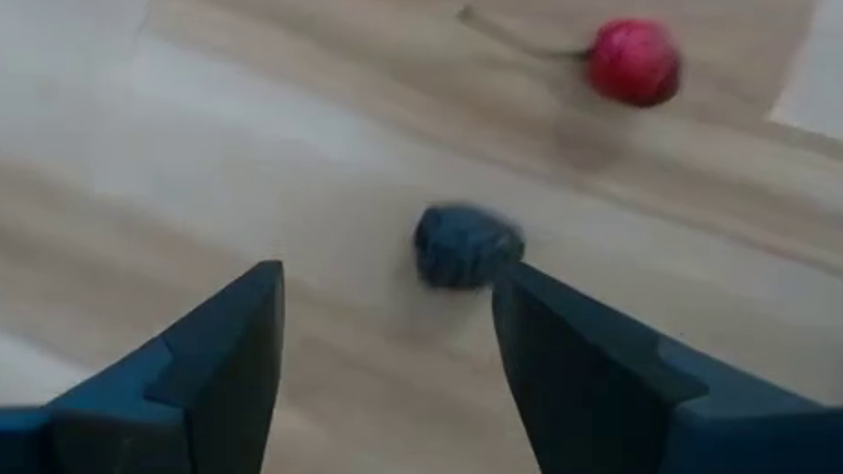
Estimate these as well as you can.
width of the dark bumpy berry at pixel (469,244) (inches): 1.1
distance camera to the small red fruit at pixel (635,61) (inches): 5.5
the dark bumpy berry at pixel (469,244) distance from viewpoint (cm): 15.3
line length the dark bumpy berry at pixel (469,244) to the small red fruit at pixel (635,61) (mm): 59
